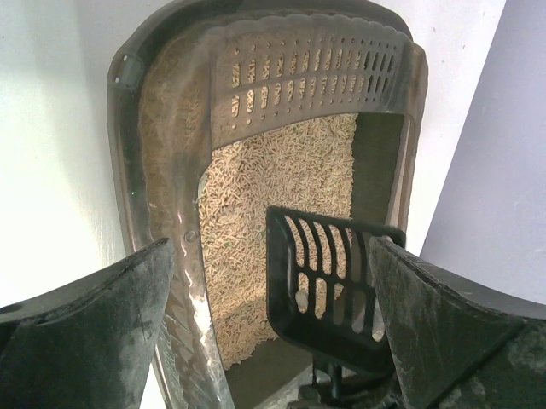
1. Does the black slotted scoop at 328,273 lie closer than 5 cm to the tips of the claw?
nope
